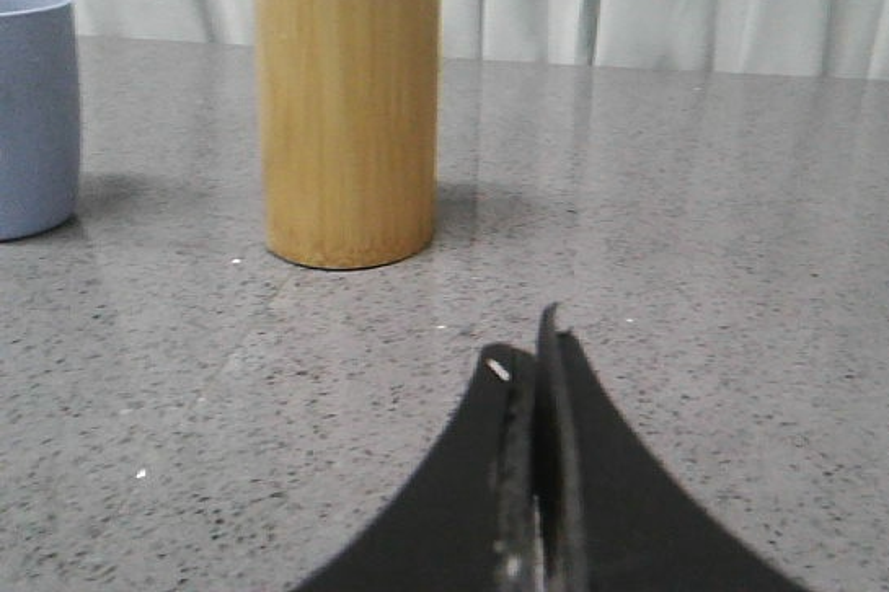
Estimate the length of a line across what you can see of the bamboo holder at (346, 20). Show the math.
Actual size ≈ 7.6 cm
Edges: (260, 110), (436, 110)
Size in the image = 436 - 260 = 176 px
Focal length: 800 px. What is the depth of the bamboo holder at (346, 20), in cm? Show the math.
Depth = focal length · actual size / size in the image = 800 · 7.6 / 176 = 34.5 cm
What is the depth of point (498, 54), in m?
0.77
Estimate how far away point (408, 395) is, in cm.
27.8
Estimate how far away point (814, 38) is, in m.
0.74
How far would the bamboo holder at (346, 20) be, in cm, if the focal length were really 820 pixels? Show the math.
Depth = focal length · actual size / size in the image = 820 · 7.6 / 176 = 35.4 cm
